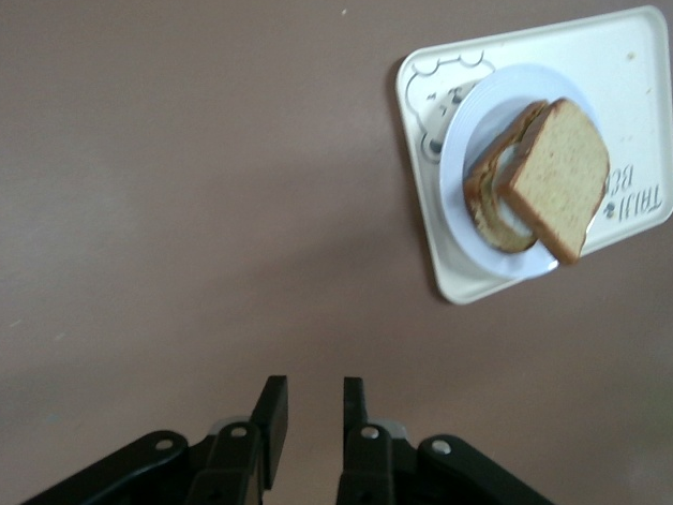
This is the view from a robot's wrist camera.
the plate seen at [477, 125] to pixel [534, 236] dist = 127 mm
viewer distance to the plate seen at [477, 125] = 419 mm
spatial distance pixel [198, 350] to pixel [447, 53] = 384 mm
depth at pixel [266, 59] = 373 mm
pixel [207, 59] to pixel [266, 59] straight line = 51 mm
